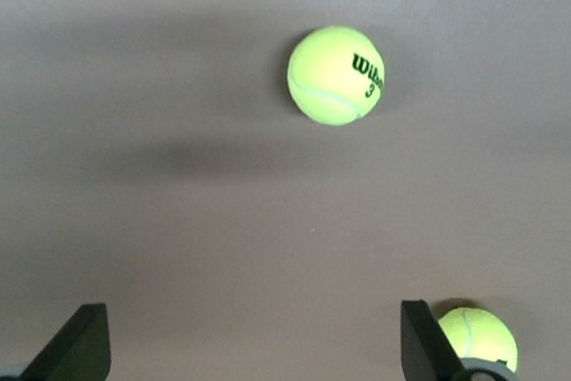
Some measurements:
[INFO] claw tip to the yellow-green tennis ball at 477,334 distance (mm): 288
